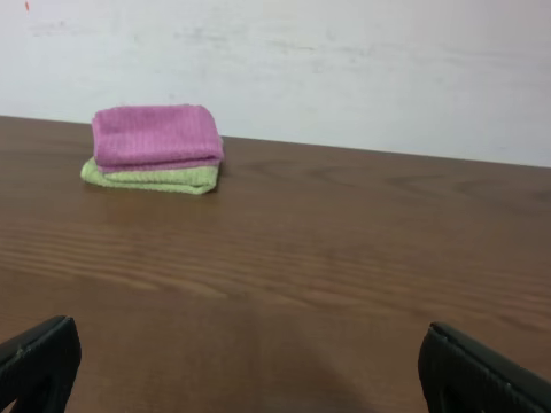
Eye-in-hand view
The camera sees the white wall seen at 336,57 at a depth of 59 cm.
Comparing how far the point at 162,33 and the point at 59,382 are from the camera, the nearer is the point at 59,382.
Weighing the point at 425,67 against the point at 163,325 for camera distance, the nearer is the point at 163,325.
From where the picture was taken, the point at 382,80 is about 60 cm away.
From the viewpoint of this photo, the point at 463,124 is 63 cm away.
The range from the camera to the point at 300,232 is 42 cm.
Going straight from the white wall seen at 336,57 to the point at 162,33 covers 28 cm.
